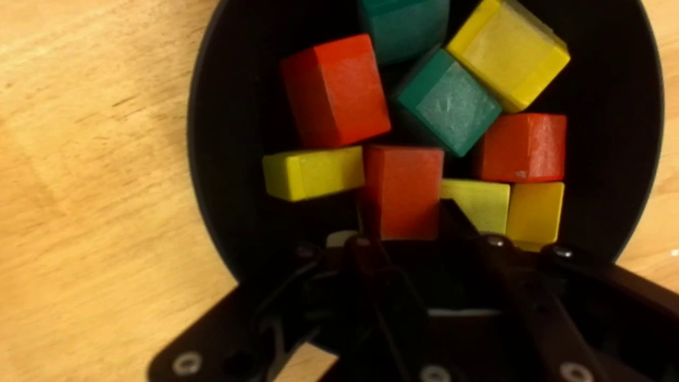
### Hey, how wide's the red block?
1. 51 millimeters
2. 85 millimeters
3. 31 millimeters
3

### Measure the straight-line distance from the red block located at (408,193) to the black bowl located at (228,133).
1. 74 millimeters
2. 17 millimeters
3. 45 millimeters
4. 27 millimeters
1

